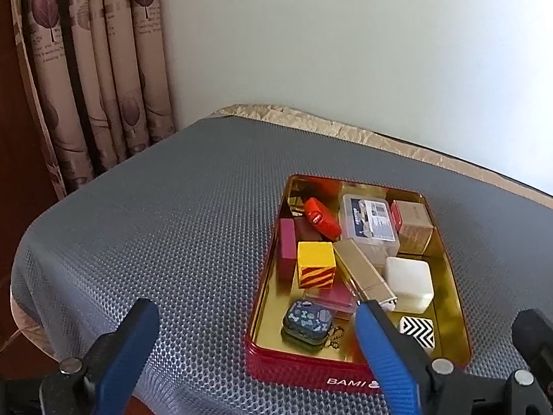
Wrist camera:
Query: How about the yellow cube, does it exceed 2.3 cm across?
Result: Yes
